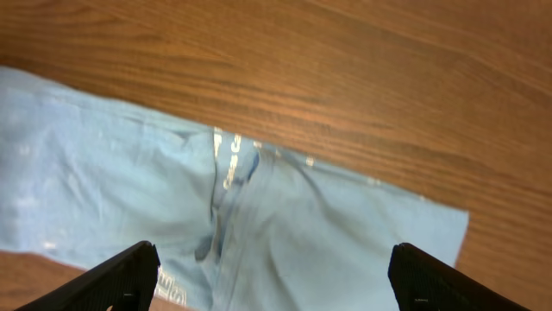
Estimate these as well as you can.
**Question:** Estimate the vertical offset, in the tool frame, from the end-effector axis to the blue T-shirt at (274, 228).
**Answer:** 111 mm down.

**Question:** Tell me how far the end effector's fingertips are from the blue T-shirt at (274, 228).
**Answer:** 186 mm.

